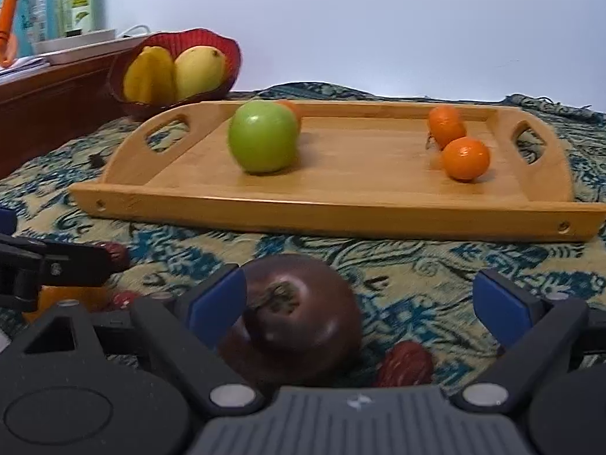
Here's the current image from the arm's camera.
What width must the gripper clear to close on the green apple near (x=263, y=137)? In millimetres, please. Answer: 59
For my depth test, please say which of the green apple near (x=263, y=137) and the dark purple round fruit near (x=297, y=317) is the farther object. Answer: green apple
